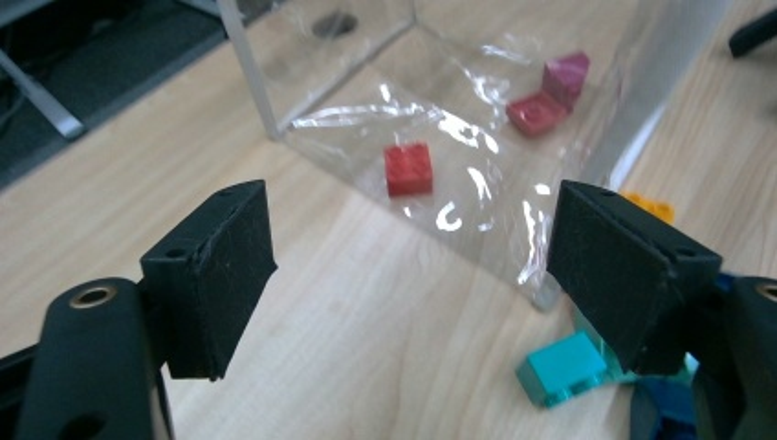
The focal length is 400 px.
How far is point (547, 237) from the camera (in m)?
0.258
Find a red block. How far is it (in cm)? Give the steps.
Location: (409, 160)
Edge pixels: (405, 146), (411, 193)
Apparent span = √((411 - 405)² + (193 - 146)²) = 47 px
True span ≈ 3.4 cm
Depth = focal length · true span / apparent span = 400 · 3.4 / 47 = 28.9 cm
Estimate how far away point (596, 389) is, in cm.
20.5
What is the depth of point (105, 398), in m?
0.049
